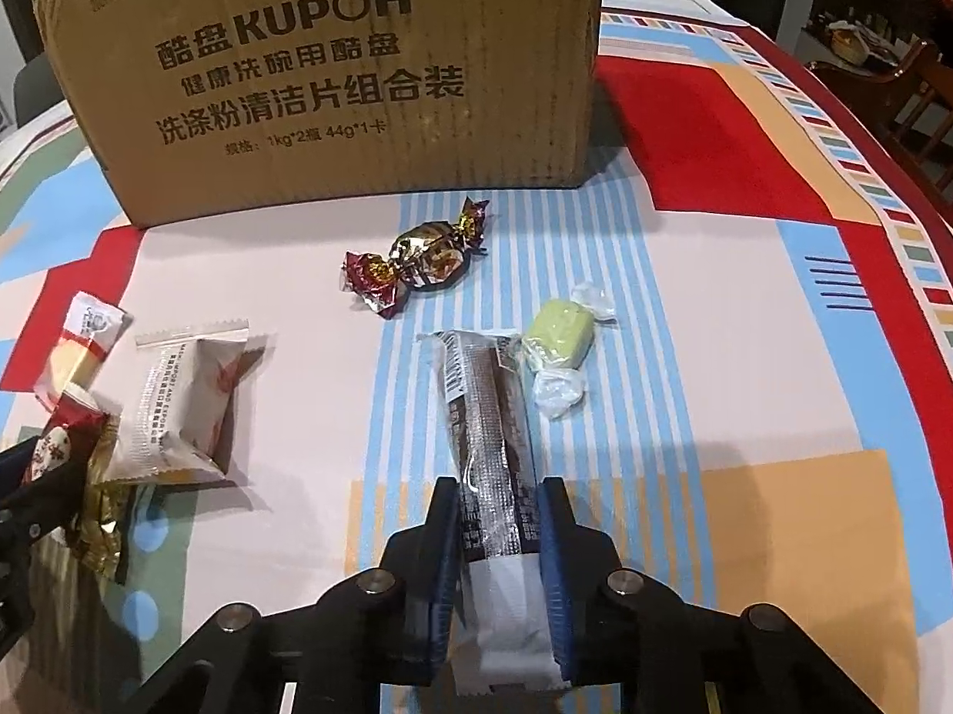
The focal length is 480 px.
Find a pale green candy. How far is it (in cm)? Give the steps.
Location: (557, 338)
Edges: (531, 324), (586, 351)
Apparent size = √((586 − 531)² + (351 − 324)²) = 61 px
Physical size ≈ 1.9 cm
Distance from the camera = focal length × physical size ÷ apparent size = 480 × 1.9 ÷ 61 = 15.0 cm
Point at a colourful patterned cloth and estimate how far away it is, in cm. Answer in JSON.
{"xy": [805, 425], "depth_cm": 13.6}
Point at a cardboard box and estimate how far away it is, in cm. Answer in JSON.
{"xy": [356, 15], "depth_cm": 12.1}
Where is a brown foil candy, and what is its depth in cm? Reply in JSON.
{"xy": [429, 255], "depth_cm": 15.8}
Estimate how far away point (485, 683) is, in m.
0.089
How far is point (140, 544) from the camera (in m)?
0.118
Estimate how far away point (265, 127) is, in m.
0.156
